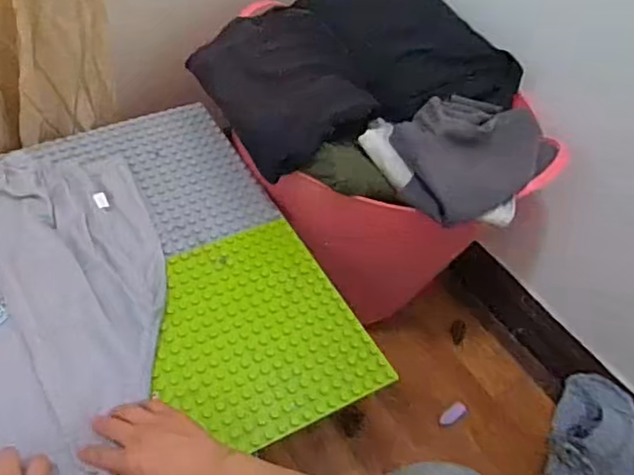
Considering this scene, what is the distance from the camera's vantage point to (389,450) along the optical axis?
3.067 ft

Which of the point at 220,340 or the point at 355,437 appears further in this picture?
the point at 355,437

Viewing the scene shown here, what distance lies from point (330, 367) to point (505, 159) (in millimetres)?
334

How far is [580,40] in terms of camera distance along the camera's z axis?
2.751 ft

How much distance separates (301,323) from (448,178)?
0.245 metres

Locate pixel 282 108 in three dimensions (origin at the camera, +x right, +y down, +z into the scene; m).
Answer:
(-0.047, -0.159, 0.726)

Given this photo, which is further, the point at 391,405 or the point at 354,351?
the point at 391,405

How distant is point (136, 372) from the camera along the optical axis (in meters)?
0.584

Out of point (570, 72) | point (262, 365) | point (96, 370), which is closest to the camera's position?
point (96, 370)

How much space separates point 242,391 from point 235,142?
1.243ft

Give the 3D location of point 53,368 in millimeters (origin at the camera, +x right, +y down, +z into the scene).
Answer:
(-270, 135, 559)

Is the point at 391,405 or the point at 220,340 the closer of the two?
the point at 220,340

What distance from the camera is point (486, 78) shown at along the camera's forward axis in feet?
2.733

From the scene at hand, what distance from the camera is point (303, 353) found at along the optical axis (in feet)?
2.175

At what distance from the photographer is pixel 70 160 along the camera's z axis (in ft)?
2.453

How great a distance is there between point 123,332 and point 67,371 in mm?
71

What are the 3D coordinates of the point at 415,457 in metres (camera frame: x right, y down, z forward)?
(0.143, 0.340, 0.938)

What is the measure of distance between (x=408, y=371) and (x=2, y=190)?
2.261 feet

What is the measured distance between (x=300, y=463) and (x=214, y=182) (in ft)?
1.535

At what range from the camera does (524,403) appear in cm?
103.3

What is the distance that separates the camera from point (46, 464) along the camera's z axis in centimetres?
49.0

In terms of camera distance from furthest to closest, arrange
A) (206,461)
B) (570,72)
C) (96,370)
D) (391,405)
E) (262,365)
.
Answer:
(391,405), (570,72), (262,365), (96,370), (206,461)

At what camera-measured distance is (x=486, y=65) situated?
84.1 cm
